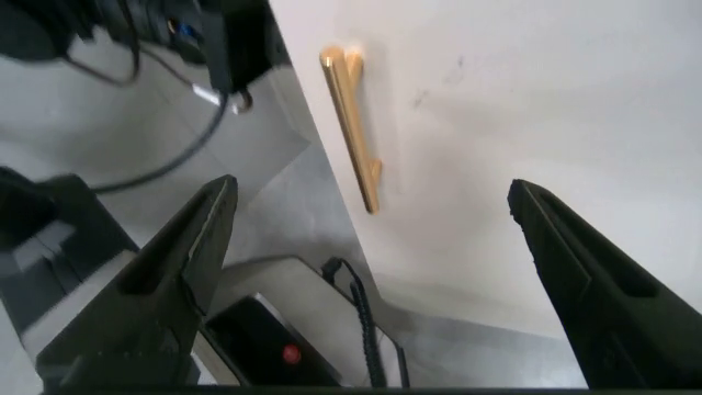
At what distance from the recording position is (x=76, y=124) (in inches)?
23.55

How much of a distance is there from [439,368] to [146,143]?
73.8 cm

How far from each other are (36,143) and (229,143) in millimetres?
357

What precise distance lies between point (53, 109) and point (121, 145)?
0.12 m

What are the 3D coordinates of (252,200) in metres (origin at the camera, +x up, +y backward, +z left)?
(-0.011, -1.019, 0.277)

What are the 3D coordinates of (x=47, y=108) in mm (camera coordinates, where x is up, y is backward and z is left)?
(138, -559, 475)

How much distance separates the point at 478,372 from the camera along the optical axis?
0.71m

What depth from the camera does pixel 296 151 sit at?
104.5 cm

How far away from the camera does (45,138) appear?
1.902ft

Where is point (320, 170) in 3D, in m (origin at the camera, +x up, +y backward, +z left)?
(0.074, -1.030, 0.086)

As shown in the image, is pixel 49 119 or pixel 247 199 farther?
pixel 247 199

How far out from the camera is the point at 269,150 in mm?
964

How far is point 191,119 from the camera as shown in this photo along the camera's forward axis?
0.75 meters

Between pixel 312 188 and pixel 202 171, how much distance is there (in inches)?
11.51

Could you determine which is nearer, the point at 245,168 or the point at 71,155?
the point at 71,155

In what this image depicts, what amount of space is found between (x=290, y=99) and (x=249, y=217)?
1.147 ft

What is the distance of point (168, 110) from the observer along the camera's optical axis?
0.70 m

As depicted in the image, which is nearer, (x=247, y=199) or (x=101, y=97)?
(x=101, y=97)

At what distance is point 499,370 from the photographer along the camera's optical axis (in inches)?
27.80

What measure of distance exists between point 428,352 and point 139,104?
74.1cm

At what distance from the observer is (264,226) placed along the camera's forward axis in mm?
974
